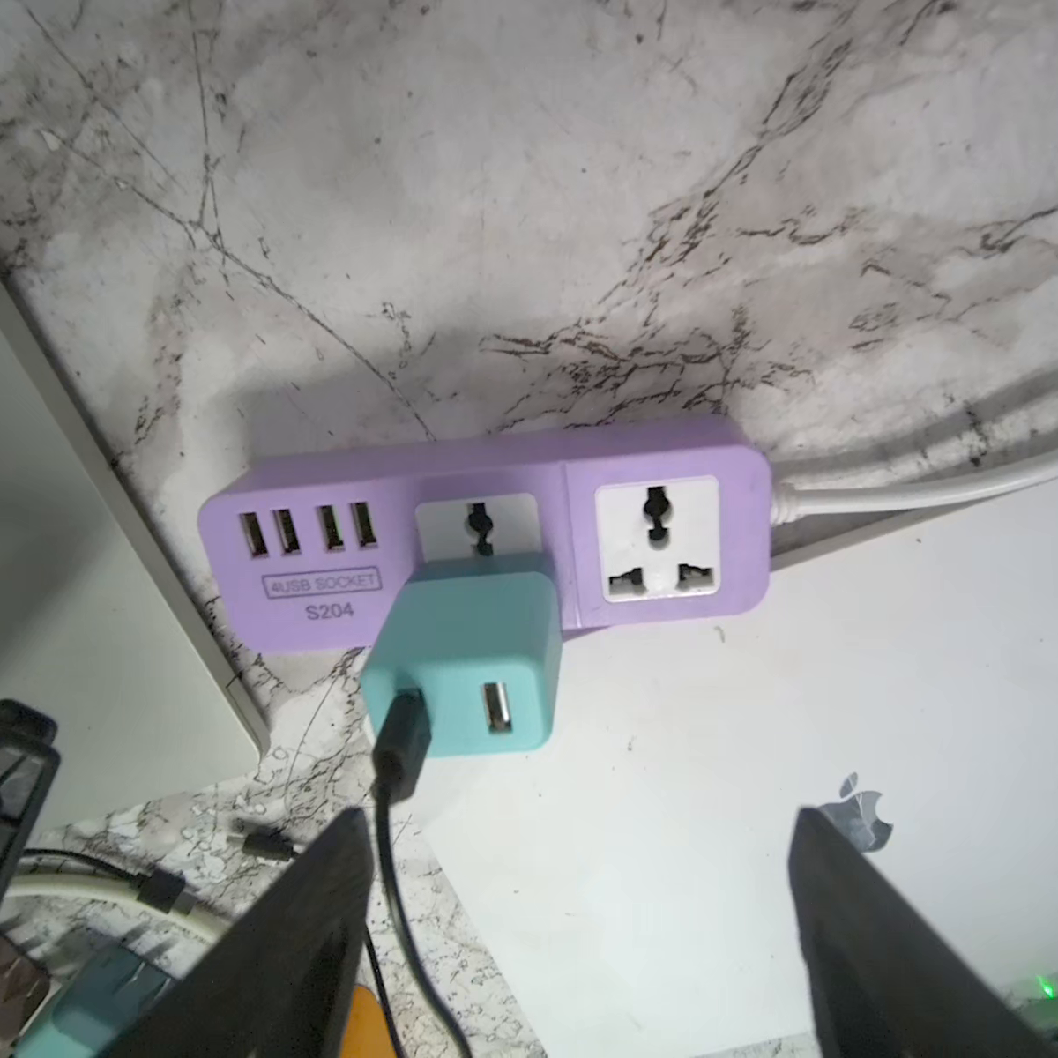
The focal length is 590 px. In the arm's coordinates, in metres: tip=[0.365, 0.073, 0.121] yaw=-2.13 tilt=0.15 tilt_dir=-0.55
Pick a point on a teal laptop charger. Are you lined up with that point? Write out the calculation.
Teal laptop charger: at (463, 668)
Spot straight below the gripper: (589, 606)
Offset right in the image: about -0.027 m
Offset up in the image: about 0.009 m (measured in the arm's xy plane; from this camera angle, the point appears below the landing spot)
Image right, in the arm's axes = (cos(yaw), sin(yaw)) = (cos(-2.13), sin(-2.13)) = (-0.531, -0.848)
Image up, in the arm's axes = (-sin(yaw), cos(yaw)) = (0.848, -0.531)
Move = offset right * image right + offset up * image up = -0.027 * (-0.531, -0.848) + 0.009 * (0.848, -0.531) = (0.022, 0.018) m
New position = tip + move = (0.365, 0.073) + (0.022, 0.018) = (0.387, 0.091) m
Distance to move = sqrt(0.022^2 + 0.018^2) = 0.028 m
Lined up (within 0.02 m)? 0.028 >= 0.02, so no
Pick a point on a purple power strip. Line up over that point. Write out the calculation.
Purple power strip: at (666, 477)
Spot straight below the gripper: (589, 606)
Offset right in the image: about 0.020 m
Offset up in the image: about 0.037 m
Image right, in the arm's axes = (cos(yaw), sin(yaw)) = (cos(-2.13), sin(-2.13)) = (-0.531, -0.848)
Image up, in the arm's axes = (-sin(yaw), cos(yaw)) = (0.848, -0.531)
Move = offset right * image right + offset up * image up = 0.020 * (-0.531, -0.848) + 0.037 * (0.848, -0.531) = (0.021, -0.037) m
New position = tip + move = (0.365, 0.073) + (0.021, -0.037) = (0.386, 0.036) m
Distance to move = sqrt(0.021^2 + (-0.037)^2) = 0.043 m
Lined up before moving (within 0.02 m)? 0.043 >= 0.02, so no
